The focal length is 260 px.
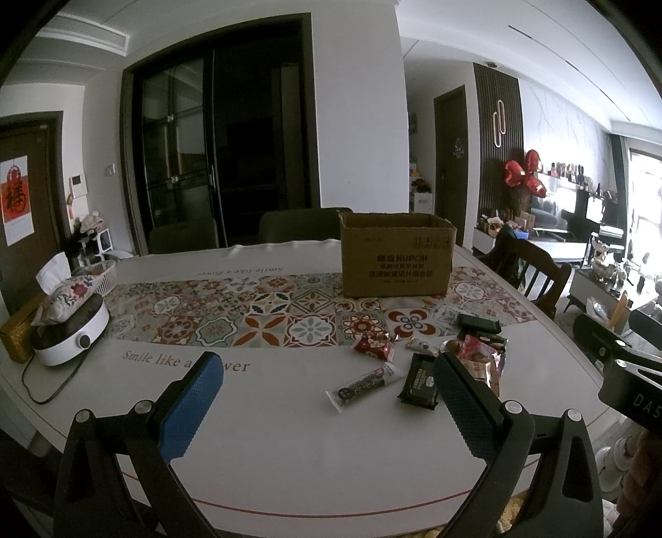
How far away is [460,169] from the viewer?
2.615 m

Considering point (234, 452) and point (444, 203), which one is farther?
point (444, 203)

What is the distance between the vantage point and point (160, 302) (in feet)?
1.784

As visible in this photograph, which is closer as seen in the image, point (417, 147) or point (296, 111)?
point (296, 111)

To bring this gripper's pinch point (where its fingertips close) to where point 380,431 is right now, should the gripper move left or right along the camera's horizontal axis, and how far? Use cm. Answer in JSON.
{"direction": "right", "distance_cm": 6.0}

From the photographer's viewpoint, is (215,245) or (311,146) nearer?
(215,245)

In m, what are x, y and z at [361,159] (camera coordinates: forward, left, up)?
(1.469, -0.213, 0.768)

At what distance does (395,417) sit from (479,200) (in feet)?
9.039

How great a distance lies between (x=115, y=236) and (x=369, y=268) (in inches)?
86.52

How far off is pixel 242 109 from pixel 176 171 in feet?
2.202

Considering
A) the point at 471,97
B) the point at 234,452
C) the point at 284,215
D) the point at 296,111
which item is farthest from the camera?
the point at 471,97

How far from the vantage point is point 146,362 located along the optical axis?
34.8 centimetres

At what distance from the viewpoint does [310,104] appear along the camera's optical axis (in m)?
1.295

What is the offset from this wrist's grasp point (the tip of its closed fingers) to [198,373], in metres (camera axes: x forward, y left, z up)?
(-0.047, 0.049, 0.000)

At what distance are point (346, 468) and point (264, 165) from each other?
177.1cm

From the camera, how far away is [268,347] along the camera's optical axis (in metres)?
0.397

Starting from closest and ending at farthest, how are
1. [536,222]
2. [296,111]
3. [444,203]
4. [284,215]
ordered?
[284,215] < [296,111] < [536,222] < [444,203]

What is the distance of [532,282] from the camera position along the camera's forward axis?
60.6 cm

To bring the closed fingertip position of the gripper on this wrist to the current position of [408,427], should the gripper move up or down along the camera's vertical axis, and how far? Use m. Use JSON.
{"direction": "down", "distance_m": 0.133}

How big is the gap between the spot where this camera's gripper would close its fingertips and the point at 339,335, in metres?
0.294

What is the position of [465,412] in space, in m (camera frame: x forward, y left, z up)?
(0.072, -0.049, -0.047)

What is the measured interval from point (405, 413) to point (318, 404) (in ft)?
0.353

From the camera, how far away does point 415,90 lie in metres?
2.895

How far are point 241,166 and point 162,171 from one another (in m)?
0.661

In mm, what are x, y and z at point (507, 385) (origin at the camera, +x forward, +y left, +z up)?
(273, -255, -149)

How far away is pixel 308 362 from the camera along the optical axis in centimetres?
36.3

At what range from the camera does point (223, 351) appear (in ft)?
1.269
